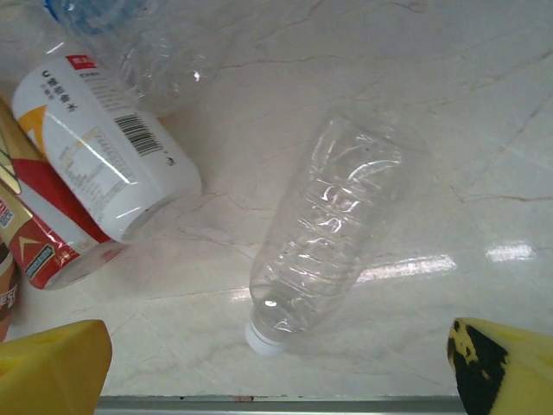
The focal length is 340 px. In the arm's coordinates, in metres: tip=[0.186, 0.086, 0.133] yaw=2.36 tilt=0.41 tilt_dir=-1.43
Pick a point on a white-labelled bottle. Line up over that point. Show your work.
White-labelled bottle: pixel (125, 169)
Where the gripper would land: (344, 223)
Gap right in the picture ≈ -0.106 m
Gap up in the picture ≈ 0.039 m
Picture right, in the arm's axes = (cos(yaw), sin(yaw)) = (cos(2.36), sin(2.36)) = (-0.710, 0.704)
Picture up, in the arm's axes = (-sin(yaw), cos(yaw)) = (-0.704, -0.710)
Move = gap right × picture right + gap up × picture up = -0.106 × (-0.710, 0.704) + 0.039 × (-0.704, -0.710) = (0.048, -0.102) m
Goal = tip + move = (0.186, 0.086) + (0.048, -0.102) = (0.234, -0.016) m
Length of the move = √(0.048² + (-0.102)²) = 0.113 m
Lined up already (within 0.02 m)? 0.113 ≥ 0.02, so no
